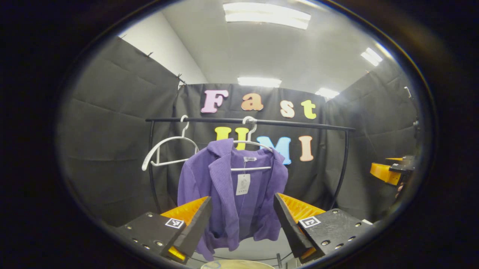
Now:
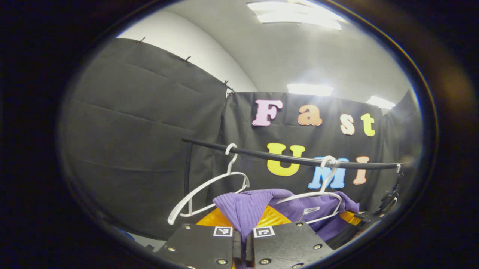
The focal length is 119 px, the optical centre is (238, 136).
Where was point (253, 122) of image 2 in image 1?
[202, 110]
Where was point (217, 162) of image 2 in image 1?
[170, 148]
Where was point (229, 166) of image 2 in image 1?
[183, 132]
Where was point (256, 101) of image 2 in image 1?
[205, 91]
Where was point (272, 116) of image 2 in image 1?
[218, 104]
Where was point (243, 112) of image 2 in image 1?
[193, 101]
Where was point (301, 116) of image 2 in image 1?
[244, 103]
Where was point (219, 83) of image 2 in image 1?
[173, 77]
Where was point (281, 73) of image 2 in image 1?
[232, 66]
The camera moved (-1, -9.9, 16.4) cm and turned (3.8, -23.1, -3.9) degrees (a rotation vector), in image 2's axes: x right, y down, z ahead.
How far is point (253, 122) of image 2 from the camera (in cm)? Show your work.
Match in image 1: (202, 110)
Lens distortion: too large to triangulate
Depth by eye ≈ 121.1 cm
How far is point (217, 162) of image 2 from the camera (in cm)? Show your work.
Match in image 1: (170, 148)
Lens distortion: too large to triangulate
Depth by eye ≈ 108.6 cm
